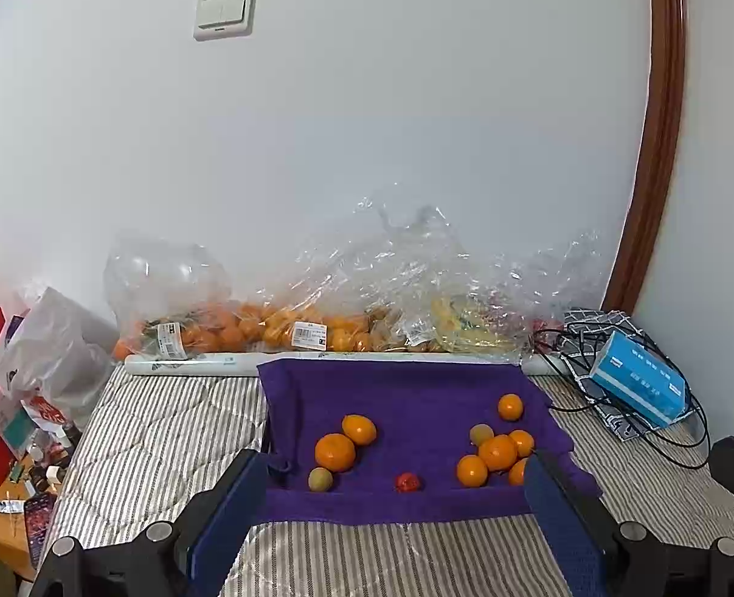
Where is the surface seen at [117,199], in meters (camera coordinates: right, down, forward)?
(-0.410, -0.178, 0.501)

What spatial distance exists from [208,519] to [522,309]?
0.542m

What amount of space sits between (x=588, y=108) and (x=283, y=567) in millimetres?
810

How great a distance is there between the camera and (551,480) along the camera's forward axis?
8.4 centimetres

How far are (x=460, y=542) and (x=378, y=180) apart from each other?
50.0cm

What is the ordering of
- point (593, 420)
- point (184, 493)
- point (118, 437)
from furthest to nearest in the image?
point (593, 420)
point (118, 437)
point (184, 493)

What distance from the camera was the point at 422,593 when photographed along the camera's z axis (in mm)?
242

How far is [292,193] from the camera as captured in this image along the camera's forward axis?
553mm

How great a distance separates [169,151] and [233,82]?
0.141 meters

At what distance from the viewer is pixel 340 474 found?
0.354 m

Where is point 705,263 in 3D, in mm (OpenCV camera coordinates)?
(607, -95, 469)

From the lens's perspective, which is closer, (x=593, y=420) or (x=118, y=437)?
(x=118, y=437)

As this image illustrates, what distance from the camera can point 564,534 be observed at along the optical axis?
6.9cm

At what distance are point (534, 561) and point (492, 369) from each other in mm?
272

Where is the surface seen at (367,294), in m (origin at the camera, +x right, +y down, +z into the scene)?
(0.001, -0.006, 0.572)

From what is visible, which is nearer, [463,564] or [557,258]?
[463,564]

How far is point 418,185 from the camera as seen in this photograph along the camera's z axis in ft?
1.885

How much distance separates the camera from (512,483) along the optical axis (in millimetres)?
326

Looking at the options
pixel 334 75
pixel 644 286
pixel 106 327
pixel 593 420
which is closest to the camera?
pixel 593 420

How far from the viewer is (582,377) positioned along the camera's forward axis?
1.608 feet

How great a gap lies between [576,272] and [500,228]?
0.157 meters

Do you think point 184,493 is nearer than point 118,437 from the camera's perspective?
Yes

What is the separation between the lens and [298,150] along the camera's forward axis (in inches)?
20.71
